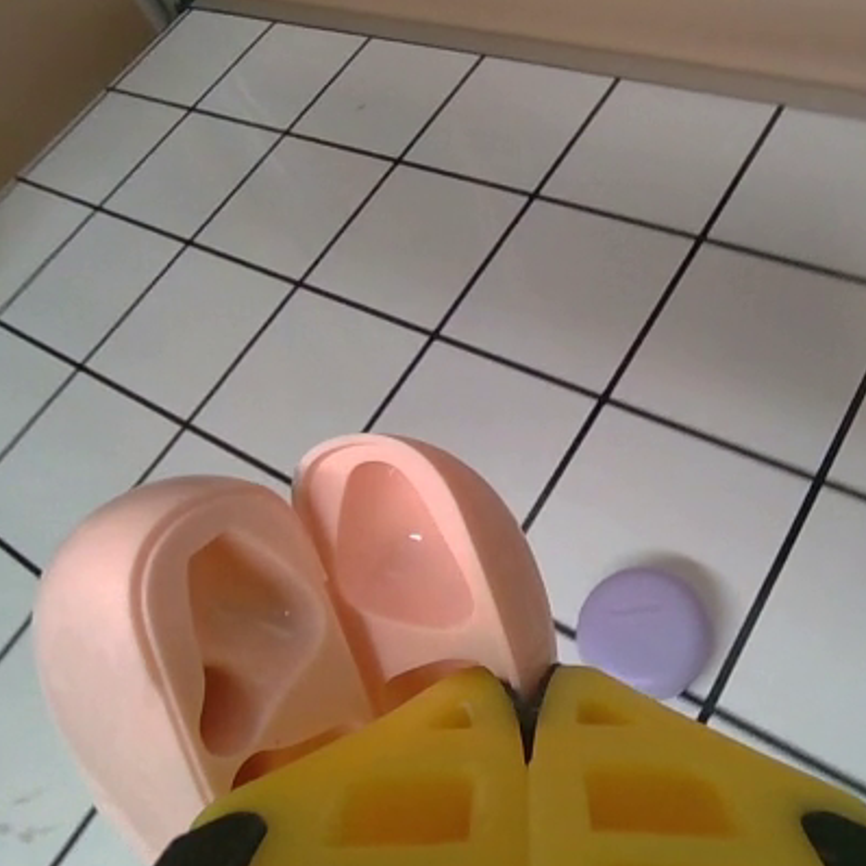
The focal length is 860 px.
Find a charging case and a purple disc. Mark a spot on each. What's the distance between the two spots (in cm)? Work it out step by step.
Charging case: pixel (283, 616), depth ≈ 8.6 cm
Purple disc: pixel (642, 627), depth ≈ 31.1 cm
Difference in the image plane ≈ 9.2 cm
Depth difference = 31.1 − 8.6 = 22.5 cm
Distance = √(difference in the image plane² + depth difference²) = √(9.2² + 22.5²) = 24.3 cm
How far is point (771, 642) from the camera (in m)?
0.31
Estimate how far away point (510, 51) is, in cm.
54.9
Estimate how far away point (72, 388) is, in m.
0.49
